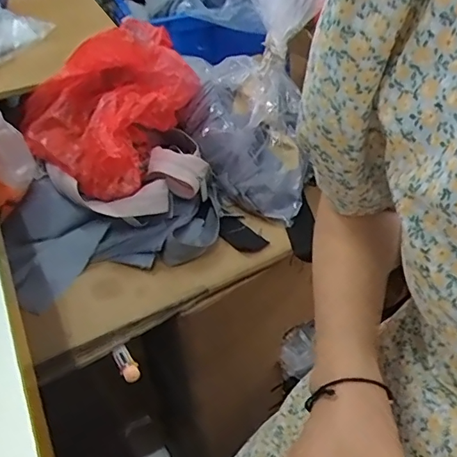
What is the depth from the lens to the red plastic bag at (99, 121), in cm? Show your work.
Edge pixels: (165, 28), (56, 166)
Physical size across the view ≈ 23.3 cm
Size in the image = √((165 - 56)² + (166 - 28)²) = 176 px
Focal length ≈ 480 px
Distance = focal length × physical size / size in the image = 480 × 23.3 / 176 = 63.5 cm
